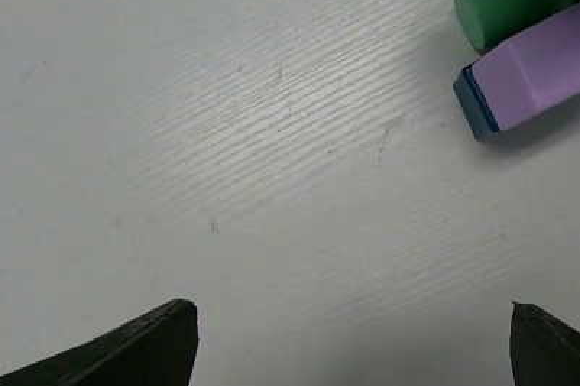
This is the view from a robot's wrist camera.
<question>Answer false or true: in the wrist camera view, the gripper is to the right of the lilac block at pixel (553, 61).</question>
<answer>false</answer>
<question>For someone looking through this camera's viewfinder, is the lilac block at pixel (553, 61) on their left or right?</question>
<answer>right</answer>
